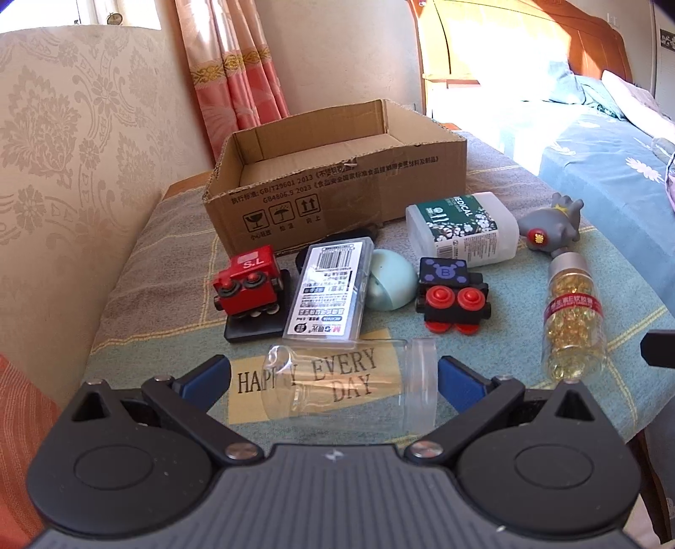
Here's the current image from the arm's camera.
<question>Compute the depth of the red toy train at <247, 283> in camera coordinates.
(A) 223 mm (B) 146 mm (C) 516 mm (D) 339 mm</question>
<answer>(A)</answer>
<question>Tell me the distance between the camera and the grey toy animal at <548, 228>.
(A) 954 mm (B) 102 mm (C) 452 mm (D) 214 mm</question>
<answer>(D)</answer>
<question>Do you think the white medical bottle at <462, 228> or the open cardboard box at <337, 186> is closer to the camera?
(A) the white medical bottle (B) the open cardboard box</question>
<answer>(A)</answer>
